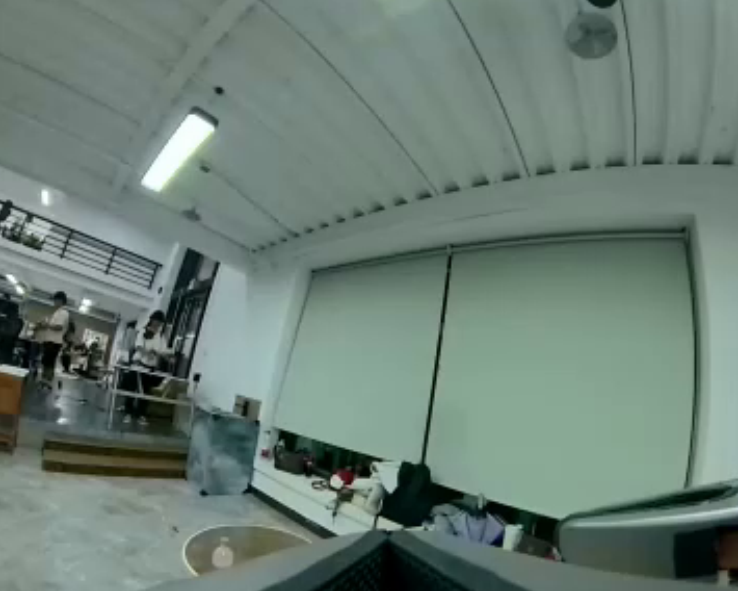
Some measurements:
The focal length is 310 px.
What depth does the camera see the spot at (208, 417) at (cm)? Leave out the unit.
265
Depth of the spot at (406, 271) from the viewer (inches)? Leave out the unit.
112
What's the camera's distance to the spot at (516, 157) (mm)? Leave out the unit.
1977
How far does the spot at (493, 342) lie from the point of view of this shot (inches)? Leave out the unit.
83
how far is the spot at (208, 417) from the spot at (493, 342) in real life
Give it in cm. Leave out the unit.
261
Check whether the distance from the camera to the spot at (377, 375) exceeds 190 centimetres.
Yes
